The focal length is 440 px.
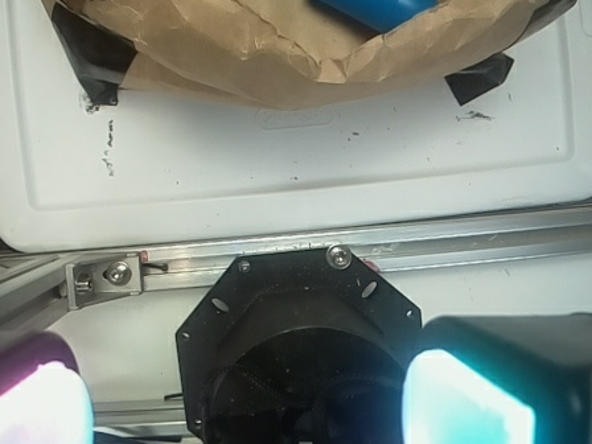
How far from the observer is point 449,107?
11.95 inches

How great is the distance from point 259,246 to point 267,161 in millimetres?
56

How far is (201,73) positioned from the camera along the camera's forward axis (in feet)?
0.581

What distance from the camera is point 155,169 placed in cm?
27.7

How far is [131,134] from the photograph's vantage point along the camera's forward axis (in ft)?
0.902

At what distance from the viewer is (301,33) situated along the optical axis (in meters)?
0.286

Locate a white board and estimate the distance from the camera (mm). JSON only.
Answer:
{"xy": [291, 159], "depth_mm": 289}

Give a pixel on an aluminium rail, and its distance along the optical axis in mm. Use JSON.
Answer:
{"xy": [358, 245], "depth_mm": 294}

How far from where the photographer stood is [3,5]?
0.261 metres

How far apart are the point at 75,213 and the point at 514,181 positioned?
0.964 ft

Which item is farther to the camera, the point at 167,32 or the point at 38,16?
the point at 38,16

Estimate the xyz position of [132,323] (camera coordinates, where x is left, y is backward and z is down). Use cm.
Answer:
(10.8, -28.2, 6.8)

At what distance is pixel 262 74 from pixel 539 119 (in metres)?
0.232

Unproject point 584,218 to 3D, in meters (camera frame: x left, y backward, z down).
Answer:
(-0.200, -0.317, -0.002)

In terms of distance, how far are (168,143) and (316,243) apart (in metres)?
0.117

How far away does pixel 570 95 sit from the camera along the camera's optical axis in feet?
1.027

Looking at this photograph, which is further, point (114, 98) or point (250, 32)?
point (114, 98)

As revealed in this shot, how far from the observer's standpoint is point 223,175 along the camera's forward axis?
0.928 ft

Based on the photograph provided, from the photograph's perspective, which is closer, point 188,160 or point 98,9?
point 98,9
